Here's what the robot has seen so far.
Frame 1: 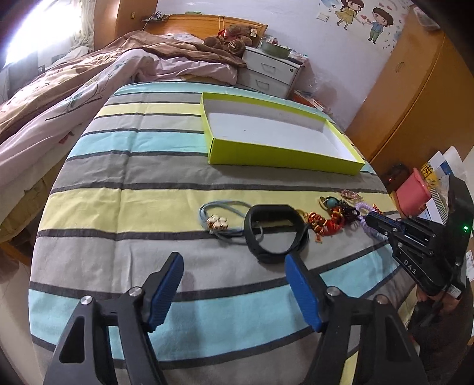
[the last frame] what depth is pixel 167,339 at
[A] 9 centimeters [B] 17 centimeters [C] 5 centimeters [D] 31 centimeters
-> [A] 9 centimeters
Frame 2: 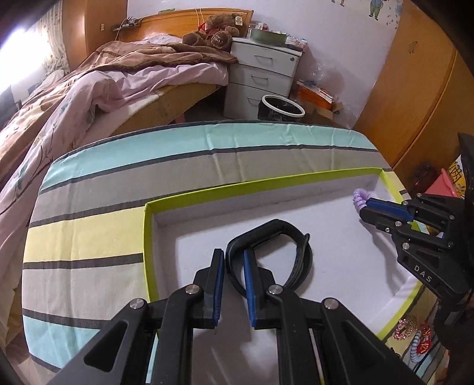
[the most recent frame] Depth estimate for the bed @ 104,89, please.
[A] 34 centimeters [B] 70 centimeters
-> [A] 34 centimeters
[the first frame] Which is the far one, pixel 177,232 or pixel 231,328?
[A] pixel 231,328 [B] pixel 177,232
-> [B] pixel 177,232
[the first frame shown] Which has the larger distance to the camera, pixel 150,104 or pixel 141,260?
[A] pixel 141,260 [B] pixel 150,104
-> [B] pixel 150,104
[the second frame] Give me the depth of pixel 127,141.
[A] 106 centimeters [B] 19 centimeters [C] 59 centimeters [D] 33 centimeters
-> [B] 19 centimeters
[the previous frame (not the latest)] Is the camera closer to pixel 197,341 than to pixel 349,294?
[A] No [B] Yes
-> [B] Yes
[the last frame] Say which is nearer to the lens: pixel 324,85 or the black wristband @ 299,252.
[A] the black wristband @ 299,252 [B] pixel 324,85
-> [A] the black wristband @ 299,252
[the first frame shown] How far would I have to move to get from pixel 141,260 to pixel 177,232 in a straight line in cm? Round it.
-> 4 centimeters
